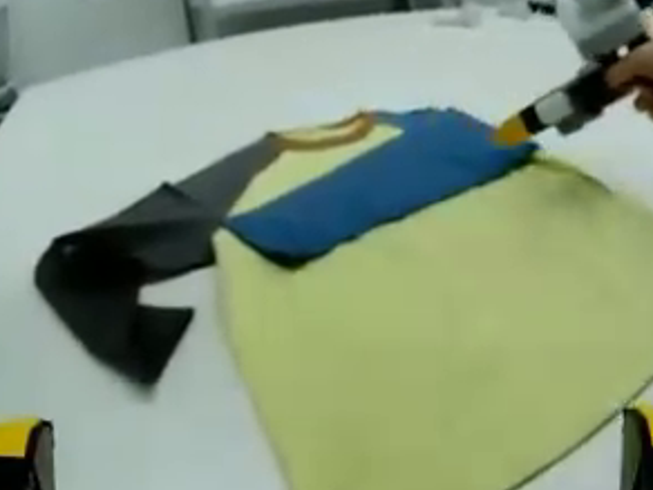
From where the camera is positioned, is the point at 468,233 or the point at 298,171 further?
the point at 298,171

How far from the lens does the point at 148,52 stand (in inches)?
95.08

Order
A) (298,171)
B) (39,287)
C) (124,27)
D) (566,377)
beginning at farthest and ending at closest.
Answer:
1. (124,27)
2. (298,171)
3. (39,287)
4. (566,377)

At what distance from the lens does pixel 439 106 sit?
0.588 metres

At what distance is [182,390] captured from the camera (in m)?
0.259

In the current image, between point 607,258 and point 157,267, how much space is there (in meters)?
0.342

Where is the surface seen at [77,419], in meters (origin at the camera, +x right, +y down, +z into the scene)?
(-0.146, 0.105, 0.238)

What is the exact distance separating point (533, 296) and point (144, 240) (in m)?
0.294

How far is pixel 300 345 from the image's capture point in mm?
282

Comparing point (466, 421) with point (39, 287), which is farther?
point (39, 287)

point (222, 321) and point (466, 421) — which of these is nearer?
point (466, 421)

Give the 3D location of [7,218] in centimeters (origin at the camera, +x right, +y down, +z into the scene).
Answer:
(-34.6, -2.1, 43.2)

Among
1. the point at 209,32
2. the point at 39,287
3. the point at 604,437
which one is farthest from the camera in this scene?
the point at 209,32

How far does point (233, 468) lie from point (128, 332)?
0.403 feet

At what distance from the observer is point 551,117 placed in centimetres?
36.7

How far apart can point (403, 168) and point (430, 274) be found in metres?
0.152

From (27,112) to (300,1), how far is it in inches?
67.19

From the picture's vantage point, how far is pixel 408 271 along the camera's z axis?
12.90 inches

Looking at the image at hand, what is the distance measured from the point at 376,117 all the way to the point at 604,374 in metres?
0.400

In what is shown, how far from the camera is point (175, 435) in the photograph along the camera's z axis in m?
0.233

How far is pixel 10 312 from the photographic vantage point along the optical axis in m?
0.314

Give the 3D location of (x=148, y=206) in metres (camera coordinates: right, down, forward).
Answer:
(-0.166, -0.033, 0.421)

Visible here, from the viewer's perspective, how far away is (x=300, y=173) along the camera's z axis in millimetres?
453
